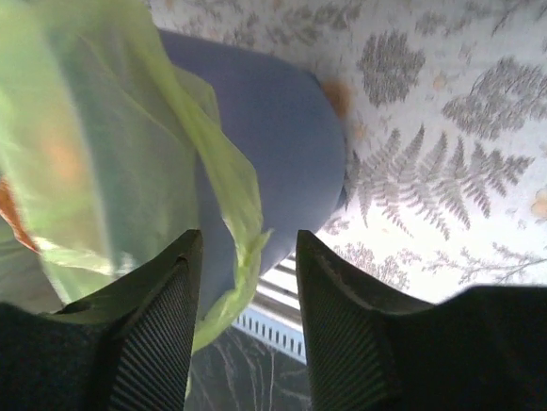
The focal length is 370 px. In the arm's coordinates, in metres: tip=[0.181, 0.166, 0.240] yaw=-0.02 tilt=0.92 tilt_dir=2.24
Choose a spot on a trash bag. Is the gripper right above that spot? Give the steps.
Trash bag: pixel (69, 104)
Going straight down, the gripper lands at: (416, 166)
Error right in the image ≈ -0.045 m
Error up in the image ≈ 0.052 m
Image right, in the arm's axes = (cos(yaw), sin(yaw)) = (cos(-0.02), sin(-0.02)) = (1.000, -0.020)
Image up, in the arm's axes = (-sin(yaw), cos(yaw)) = (0.020, 1.000)
Move = error right × image right + error up × image up = -0.045 × (1.000, -0.020) + 0.052 × (0.020, 1.000) = (-0.044, 0.053) m
Target = tip + move = (0.181, 0.166) + (-0.044, 0.053) = (0.137, 0.219) m
Length of the move = √((-0.044)² + 0.053²) = 0.069 m
Lined up (within 0.02 m)? 0.069 ≥ 0.02, so no
